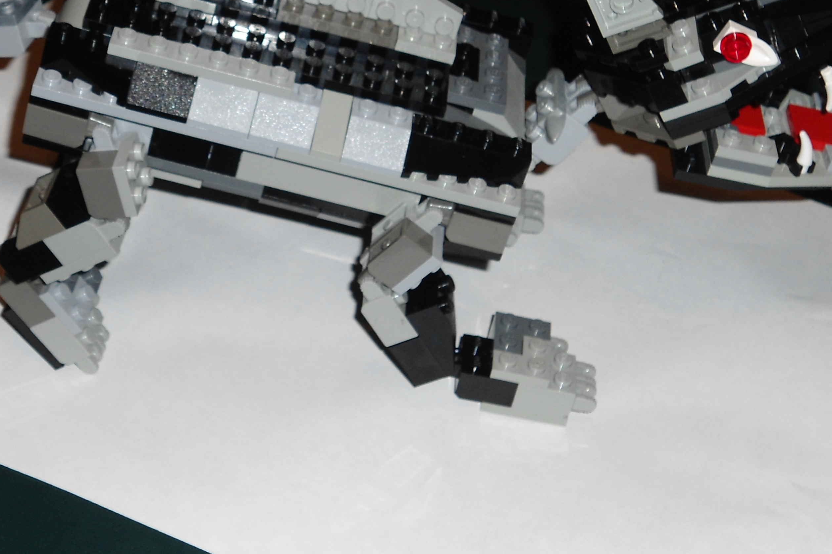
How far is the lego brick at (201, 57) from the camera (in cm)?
51.8
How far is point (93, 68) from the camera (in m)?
0.51
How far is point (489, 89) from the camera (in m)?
0.54
